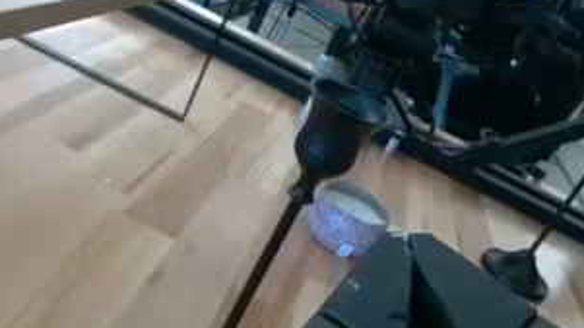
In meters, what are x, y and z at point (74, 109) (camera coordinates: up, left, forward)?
(0.038, 0.149, 0.447)

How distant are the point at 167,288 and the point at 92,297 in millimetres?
41

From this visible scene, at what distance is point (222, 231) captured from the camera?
40.1cm

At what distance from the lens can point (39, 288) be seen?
30.2cm

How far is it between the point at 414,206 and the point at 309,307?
25.6cm

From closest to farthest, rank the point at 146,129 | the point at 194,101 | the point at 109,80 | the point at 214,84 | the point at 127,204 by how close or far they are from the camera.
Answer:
the point at 127,204 → the point at 146,129 → the point at 109,80 → the point at 194,101 → the point at 214,84

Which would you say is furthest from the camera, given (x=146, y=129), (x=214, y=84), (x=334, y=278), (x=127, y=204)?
(x=214, y=84)

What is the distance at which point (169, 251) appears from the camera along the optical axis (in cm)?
36.5

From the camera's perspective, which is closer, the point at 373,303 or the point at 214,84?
the point at 373,303

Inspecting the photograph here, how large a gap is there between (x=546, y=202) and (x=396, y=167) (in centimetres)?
22.0

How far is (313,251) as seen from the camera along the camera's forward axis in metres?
0.428

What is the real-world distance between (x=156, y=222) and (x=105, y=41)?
9.89 inches

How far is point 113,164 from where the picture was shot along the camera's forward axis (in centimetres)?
41.3

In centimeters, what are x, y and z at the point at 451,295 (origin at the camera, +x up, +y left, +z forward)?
(-1.7, -2.0, 7.8)

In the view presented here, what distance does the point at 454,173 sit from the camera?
747 millimetres

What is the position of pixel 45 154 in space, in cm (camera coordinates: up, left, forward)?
(0.6, 14.8, 39.1)

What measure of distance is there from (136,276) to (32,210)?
0.218 ft

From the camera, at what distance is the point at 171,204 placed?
0.402 meters

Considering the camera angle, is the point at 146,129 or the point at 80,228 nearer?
the point at 80,228

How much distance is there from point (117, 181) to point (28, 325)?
0.131 meters

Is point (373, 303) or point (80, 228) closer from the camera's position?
point (373, 303)

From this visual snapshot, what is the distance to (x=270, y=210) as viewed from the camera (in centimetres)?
44.8

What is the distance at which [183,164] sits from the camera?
0.450 m
